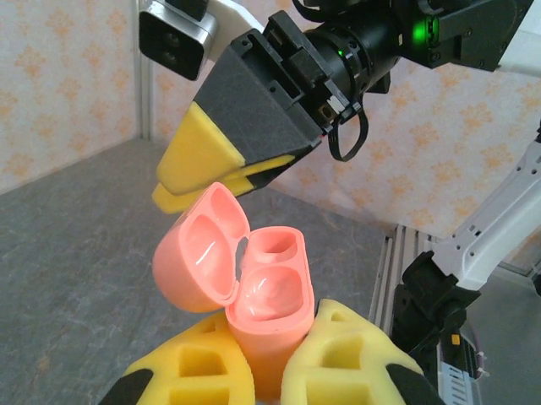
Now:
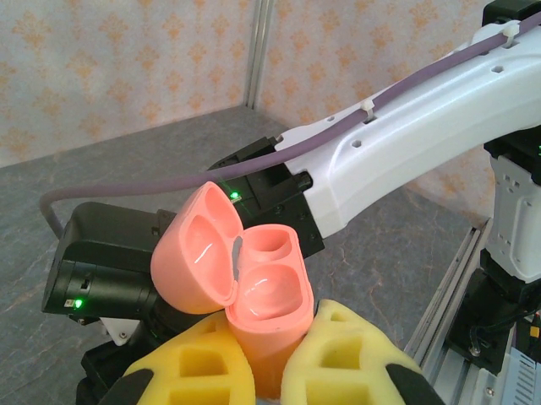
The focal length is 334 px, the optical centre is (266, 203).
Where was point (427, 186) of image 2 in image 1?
[339, 201]
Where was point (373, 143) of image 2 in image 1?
hidden
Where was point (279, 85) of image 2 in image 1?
[174, 113]
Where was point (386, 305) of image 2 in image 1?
hidden
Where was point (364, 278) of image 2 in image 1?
hidden
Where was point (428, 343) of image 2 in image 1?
hidden
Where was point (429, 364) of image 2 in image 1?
out of view
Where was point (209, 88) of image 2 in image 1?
[92, 125]
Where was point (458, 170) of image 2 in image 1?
[365, 184]
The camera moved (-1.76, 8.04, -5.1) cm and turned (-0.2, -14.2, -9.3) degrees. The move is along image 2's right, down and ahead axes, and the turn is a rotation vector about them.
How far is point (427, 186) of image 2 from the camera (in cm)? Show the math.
In image 1: (339, 201)
Lens distortion: small
With the camera's turn undone = (339, 201) rotated by (0.2, 14.2, 9.3) degrees = (432, 220)
Shift in y = 220 − 186 = 34 px
Pixels from centre = 220 − 203 = 17 px
Depth = (focal length × move down − pixels from centre × move ahead) ÷ shift = (334 × 8.04 − 17 × (-5.1)) ÷ 34 = (2685.36 − (-86.7)) ÷ 34 = 2772.06 ÷ 34 = 81.5 cm
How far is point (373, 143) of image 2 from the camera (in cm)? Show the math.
In image 1: hidden, so can't triangulate
Estimated depth ≈ 18.8 cm
